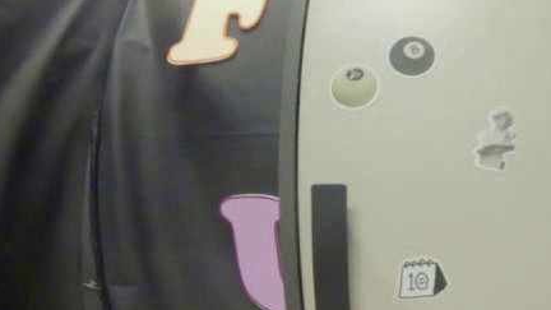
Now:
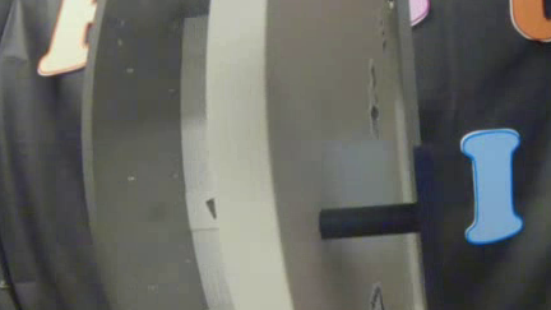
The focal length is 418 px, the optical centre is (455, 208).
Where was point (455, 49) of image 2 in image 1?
out of view
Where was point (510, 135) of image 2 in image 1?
out of view
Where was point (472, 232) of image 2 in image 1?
out of view
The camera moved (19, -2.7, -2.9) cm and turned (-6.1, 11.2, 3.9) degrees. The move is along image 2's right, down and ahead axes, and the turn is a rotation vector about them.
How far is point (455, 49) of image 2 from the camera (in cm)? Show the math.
Match in image 1: out of view, so can't triangulate
Estimated depth ≈ 92.0 cm
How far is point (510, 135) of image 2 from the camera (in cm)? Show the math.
Match in image 1: out of view, so can't triangulate
Estimated depth ≈ 100.8 cm
